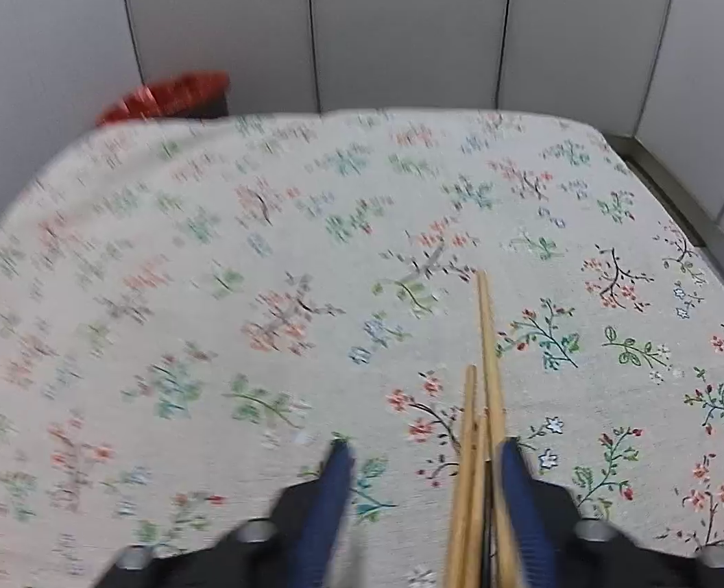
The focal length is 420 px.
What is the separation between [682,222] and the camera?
2.491ft

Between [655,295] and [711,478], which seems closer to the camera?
[711,478]

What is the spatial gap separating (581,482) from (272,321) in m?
0.17

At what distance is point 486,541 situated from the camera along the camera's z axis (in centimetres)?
13.8

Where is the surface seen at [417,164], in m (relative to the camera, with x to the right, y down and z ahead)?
(0.042, -0.105, 0.326)

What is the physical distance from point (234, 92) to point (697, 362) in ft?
3.10

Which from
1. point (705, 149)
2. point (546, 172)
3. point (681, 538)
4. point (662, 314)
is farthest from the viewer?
point (705, 149)

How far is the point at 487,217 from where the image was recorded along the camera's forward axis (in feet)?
0.91

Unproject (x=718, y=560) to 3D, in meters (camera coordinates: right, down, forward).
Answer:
(0.066, 0.049, 0.046)

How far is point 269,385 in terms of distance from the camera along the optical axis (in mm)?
201

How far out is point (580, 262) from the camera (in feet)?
0.80

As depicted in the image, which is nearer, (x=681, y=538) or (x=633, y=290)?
(x=681, y=538)

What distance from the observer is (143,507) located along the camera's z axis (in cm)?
16.0

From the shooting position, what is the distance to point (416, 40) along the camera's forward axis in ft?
2.53

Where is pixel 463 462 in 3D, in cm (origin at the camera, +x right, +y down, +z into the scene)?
(4.2, 7.1, 16.5)

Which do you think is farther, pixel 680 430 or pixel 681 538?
pixel 680 430

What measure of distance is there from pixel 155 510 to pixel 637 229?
0.35 m

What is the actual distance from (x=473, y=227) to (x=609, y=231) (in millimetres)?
101

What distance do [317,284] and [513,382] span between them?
0.400ft

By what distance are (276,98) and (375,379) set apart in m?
0.83

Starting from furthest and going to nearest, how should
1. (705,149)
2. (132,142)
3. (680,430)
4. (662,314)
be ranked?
(705,149) > (132,142) > (662,314) > (680,430)

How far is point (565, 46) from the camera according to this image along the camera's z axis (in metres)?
0.75

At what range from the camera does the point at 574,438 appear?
0.547 ft
